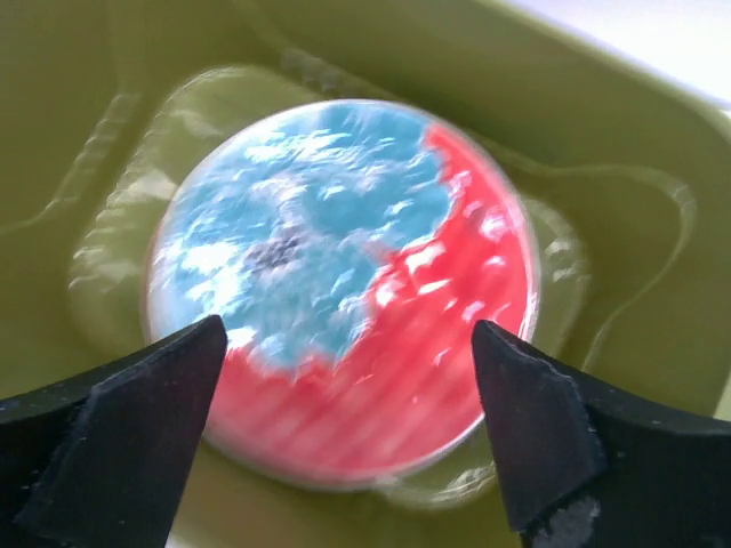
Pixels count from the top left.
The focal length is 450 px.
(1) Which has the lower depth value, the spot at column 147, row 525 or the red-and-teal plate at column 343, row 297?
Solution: the spot at column 147, row 525
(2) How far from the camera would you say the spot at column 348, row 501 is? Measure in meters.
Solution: 0.270 meters
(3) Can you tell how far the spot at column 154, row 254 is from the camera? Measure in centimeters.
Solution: 26.7 centimeters
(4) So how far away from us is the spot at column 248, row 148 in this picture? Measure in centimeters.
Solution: 26.6 centimeters
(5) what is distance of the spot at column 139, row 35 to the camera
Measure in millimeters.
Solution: 283 millimeters
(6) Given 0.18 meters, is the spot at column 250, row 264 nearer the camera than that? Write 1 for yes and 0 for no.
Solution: 0
